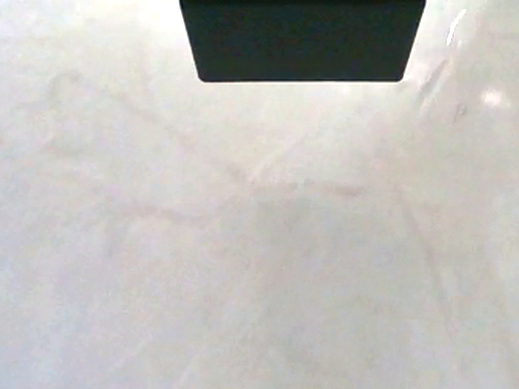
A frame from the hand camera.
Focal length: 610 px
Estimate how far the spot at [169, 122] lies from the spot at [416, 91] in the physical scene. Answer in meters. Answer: about 0.064 m
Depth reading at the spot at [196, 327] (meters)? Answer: about 0.143 m
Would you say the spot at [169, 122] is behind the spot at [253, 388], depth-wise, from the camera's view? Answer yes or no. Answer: yes
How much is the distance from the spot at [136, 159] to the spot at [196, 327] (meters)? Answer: about 0.045 m
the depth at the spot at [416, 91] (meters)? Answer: about 0.153 m
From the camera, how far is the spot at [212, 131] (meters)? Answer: about 0.156 m
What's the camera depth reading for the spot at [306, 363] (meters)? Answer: about 0.138 m
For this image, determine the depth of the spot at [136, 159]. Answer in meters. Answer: about 0.157 m
